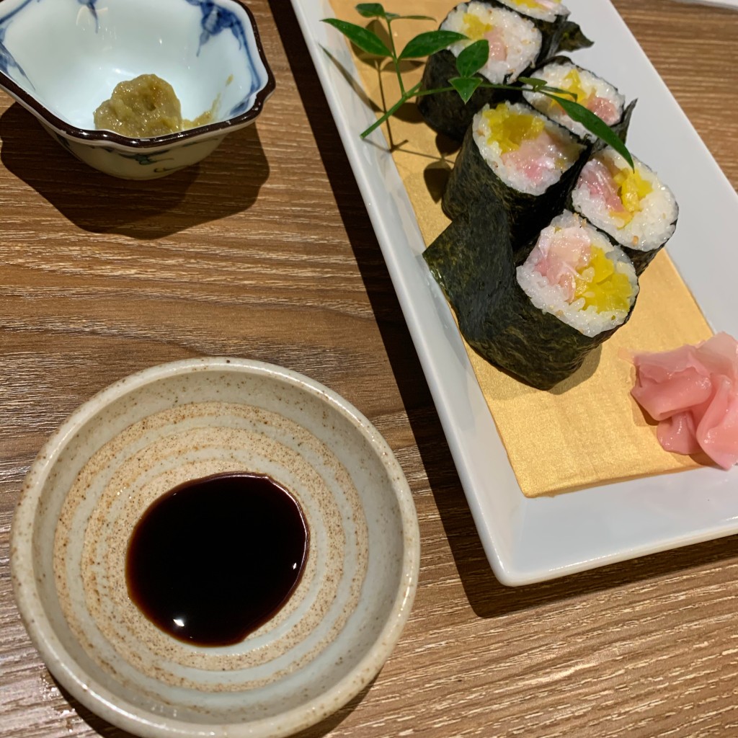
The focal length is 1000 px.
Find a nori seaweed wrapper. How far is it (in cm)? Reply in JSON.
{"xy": [502, 305], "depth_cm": 24.0}
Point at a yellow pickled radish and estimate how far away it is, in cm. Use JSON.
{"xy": [603, 284], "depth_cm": 24.6}
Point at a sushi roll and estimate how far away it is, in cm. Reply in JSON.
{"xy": [534, 294], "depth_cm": 23.8}
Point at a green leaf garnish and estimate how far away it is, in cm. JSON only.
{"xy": [464, 68], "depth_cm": 25.7}
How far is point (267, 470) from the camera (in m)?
0.209
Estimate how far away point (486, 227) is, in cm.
24.5
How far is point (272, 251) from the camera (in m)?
0.249
